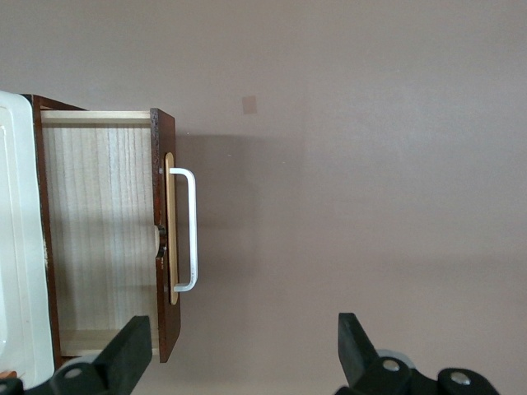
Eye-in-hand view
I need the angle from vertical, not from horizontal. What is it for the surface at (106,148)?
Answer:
84 degrees.
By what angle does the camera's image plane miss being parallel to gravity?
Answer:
83 degrees.
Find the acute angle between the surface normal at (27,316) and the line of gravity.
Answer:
87 degrees.
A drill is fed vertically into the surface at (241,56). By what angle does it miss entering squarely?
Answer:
0 degrees.
